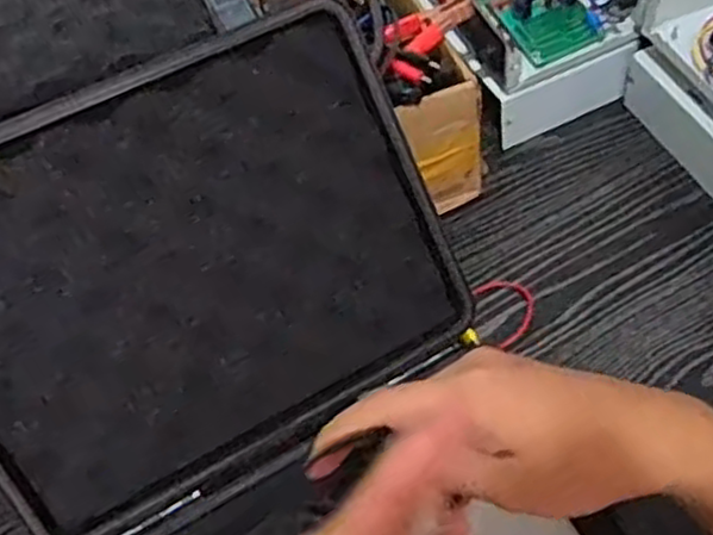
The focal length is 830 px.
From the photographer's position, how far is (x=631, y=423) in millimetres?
345

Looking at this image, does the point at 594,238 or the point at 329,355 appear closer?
the point at 329,355

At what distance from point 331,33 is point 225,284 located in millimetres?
153

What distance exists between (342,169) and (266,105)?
56 mm

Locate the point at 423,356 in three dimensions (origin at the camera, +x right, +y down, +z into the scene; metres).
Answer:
(0.044, 0.056, 0.519)

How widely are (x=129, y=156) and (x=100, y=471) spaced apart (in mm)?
175

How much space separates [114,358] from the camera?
0.484 m

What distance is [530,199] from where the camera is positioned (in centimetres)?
70.3

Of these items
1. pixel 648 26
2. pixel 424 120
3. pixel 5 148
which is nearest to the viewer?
pixel 5 148

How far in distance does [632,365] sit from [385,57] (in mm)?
292

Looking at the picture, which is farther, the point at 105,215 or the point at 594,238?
the point at 594,238

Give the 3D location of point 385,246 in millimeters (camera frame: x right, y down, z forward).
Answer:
(20, -13, 510)

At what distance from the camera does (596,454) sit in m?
0.344

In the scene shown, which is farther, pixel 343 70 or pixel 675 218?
pixel 675 218

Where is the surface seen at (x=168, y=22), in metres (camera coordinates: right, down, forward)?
(-0.116, -0.157, 0.558)

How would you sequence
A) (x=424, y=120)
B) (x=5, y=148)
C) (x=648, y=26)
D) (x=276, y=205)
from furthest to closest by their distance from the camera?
(x=648, y=26) → (x=424, y=120) → (x=276, y=205) → (x=5, y=148)

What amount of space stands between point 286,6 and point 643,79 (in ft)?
1.213

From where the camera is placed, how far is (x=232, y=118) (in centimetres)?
47.5

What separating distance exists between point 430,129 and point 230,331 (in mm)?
226

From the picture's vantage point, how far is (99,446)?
1.597ft

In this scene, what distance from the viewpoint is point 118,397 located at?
48.7 cm

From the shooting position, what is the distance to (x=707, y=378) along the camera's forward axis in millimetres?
588

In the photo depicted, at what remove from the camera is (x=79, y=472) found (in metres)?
0.485
